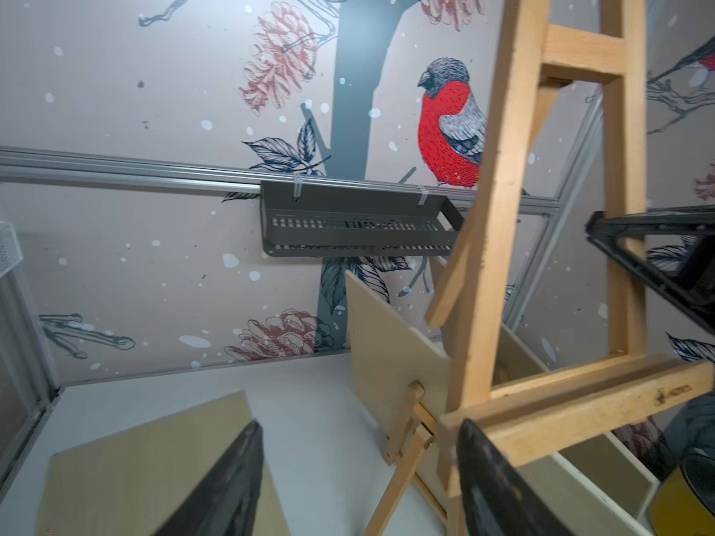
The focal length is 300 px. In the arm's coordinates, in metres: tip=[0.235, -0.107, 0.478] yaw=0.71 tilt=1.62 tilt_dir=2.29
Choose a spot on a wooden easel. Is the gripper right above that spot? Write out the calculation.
Wooden easel: pixel (545, 412)
Going straight down, the gripper lands: below the picture
Gap right in the picture ≈ 0.104 m
Gap up in the picture ≈ 0.045 m
Picture right, in the arm's axes = (cos(yaw), sin(yaw)) = (cos(0.71), sin(0.71)) = (0.758, 0.652)
Picture up, in the arm's axes = (-sin(yaw), cos(yaw)) = (-0.652, 0.758)
Move = gap right * picture right + gap up * picture up = 0.104 * (0.758, 0.652) + 0.045 * (-0.652, 0.758) = (0.049, 0.102) m
New position = tip + move = (0.235, -0.107) + (0.049, 0.102) = (0.284, -0.005) m
Length of the move = sqrt(0.049^2 + 0.102^2) = 0.113 m
Lined up (within 0.02 m)? 0.113 >= 0.02, so no
